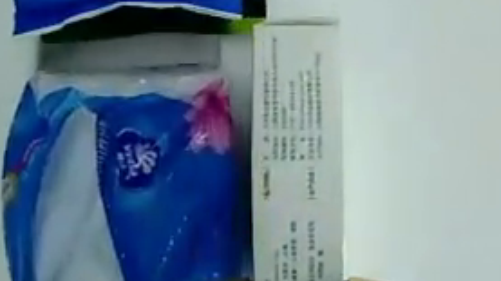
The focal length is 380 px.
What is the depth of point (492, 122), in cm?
19.1
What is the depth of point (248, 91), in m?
0.178
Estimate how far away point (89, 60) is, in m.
0.170
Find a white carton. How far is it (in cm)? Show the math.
Location: (297, 205)
Endpoints: (252, 202), (342, 202)
Apparent span = 342 - 252 = 90 px
True span ~ 2.7 cm
Distance = focal length * true span / apparent span = 380 * 2.7 / 90 = 11.4 cm
